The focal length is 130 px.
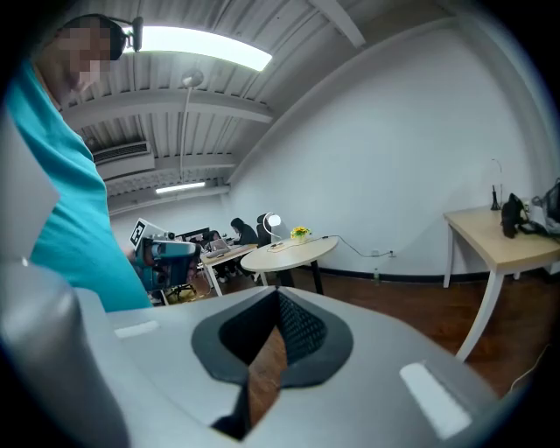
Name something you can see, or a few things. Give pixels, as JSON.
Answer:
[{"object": "lamp", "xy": [273, 222]}]

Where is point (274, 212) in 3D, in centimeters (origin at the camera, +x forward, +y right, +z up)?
(286.3, -5.0, -8.0)

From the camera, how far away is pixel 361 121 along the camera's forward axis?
1.21 metres

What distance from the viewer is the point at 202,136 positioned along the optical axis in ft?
8.62

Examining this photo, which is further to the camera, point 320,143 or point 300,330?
point 320,143

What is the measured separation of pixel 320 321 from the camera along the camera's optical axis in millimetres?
56

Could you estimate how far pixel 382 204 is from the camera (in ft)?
4.09

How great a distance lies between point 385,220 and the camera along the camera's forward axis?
124.2 cm

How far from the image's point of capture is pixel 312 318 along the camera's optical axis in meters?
0.06

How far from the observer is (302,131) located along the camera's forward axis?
1.92 m

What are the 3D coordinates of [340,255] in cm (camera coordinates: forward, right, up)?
(174.6, 93.3, -67.8)

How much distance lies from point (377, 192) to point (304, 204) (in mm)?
1146

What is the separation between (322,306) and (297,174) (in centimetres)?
223.3

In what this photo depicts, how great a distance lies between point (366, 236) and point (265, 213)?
2193 millimetres

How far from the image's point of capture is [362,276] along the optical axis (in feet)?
4.74

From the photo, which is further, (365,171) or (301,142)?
(301,142)

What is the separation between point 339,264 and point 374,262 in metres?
0.54

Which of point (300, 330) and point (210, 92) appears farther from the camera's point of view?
point (210, 92)
